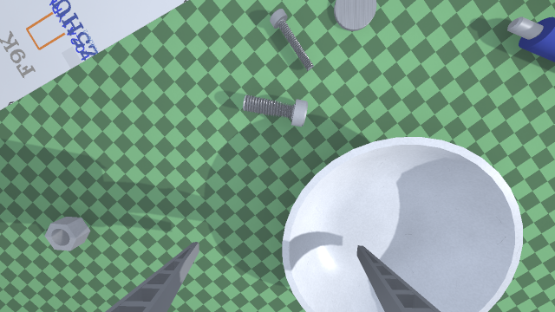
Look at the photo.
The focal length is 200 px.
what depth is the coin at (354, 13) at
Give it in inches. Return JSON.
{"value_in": 3.7}

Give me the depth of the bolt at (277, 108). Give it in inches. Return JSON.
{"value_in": 3.8}

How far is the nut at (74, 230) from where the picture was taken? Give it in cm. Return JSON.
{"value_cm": 11.4}

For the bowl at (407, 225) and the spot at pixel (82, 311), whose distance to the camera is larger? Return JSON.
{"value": "spot at pixel (82, 311)"}

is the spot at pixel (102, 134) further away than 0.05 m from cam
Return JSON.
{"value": true}

